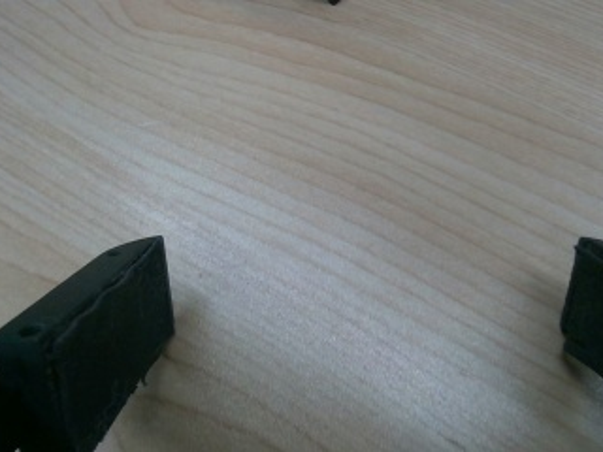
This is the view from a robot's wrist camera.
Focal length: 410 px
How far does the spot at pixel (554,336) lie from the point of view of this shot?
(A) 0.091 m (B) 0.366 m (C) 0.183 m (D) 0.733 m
(A) 0.091 m
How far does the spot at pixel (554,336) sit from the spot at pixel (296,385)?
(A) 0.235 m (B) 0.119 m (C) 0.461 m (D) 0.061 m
(D) 0.061 m
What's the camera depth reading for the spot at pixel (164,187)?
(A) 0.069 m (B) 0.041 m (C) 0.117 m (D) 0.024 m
(C) 0.117 m
